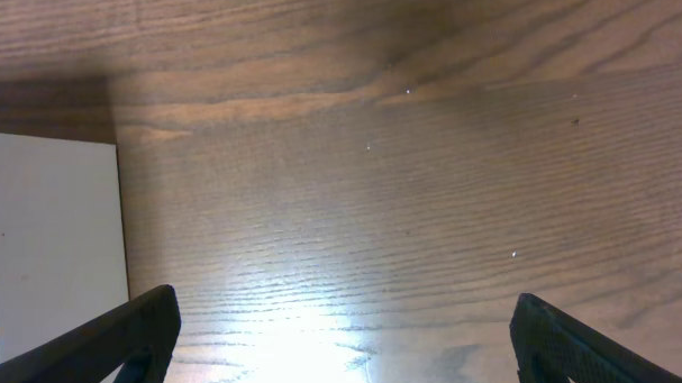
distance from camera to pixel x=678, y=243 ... 25 centimetres.
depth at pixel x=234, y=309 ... 28 centimetres.
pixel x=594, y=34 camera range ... 25 centimetres.
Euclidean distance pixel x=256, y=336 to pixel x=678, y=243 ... 31 centimetres.
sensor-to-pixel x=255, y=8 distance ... 26 centimetres.
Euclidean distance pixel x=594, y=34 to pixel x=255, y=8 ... 24 centimetres.
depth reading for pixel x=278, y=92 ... 27 centimetres.
